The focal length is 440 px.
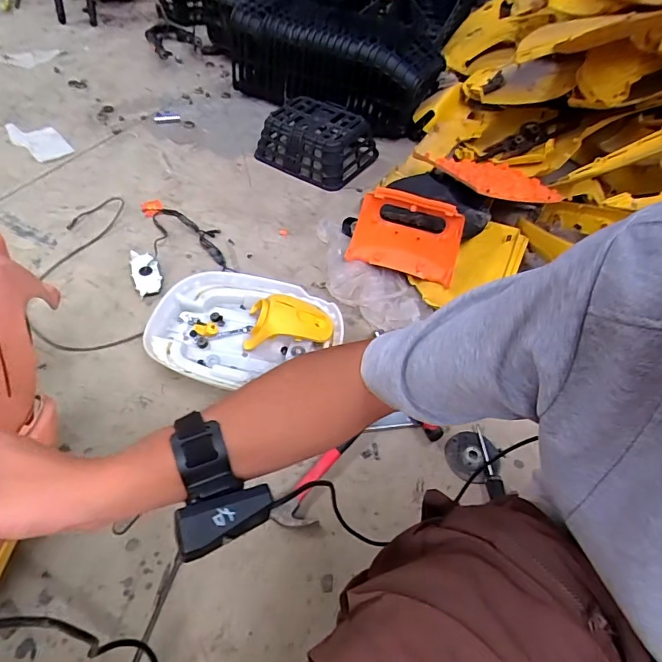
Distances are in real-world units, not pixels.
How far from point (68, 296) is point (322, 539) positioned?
70.2 cm

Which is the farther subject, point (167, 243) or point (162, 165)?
point (162, 165)

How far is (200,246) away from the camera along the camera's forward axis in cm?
104.7

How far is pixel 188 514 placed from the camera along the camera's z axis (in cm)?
30.7

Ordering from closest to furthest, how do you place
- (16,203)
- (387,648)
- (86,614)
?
1. (387,648)
2. (86,614)
3. (16,203)

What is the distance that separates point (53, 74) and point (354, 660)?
6.702ft

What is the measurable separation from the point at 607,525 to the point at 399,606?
0.537ft

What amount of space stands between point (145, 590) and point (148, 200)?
3.113 ft

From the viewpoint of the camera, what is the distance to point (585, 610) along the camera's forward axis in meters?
0.35

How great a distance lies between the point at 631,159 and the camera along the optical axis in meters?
1.10

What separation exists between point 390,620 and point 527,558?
0.422 ft

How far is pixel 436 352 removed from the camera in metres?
0.31

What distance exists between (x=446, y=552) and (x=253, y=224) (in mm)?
924

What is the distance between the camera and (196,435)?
0.32m

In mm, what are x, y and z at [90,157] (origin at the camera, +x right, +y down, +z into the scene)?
(-694, -502, 1272)

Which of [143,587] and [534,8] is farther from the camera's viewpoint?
[534,8]

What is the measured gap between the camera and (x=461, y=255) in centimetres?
107.6

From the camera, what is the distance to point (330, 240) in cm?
110.2

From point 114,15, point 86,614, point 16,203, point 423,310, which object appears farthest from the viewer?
point 114,15

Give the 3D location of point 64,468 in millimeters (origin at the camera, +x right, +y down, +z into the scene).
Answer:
(-179, 93, 297)

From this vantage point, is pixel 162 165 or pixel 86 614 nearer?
pixel 86 614

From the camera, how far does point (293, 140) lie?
130.5 centimetres

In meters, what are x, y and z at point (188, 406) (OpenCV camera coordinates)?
(-0.248, 0.132, 0.768)
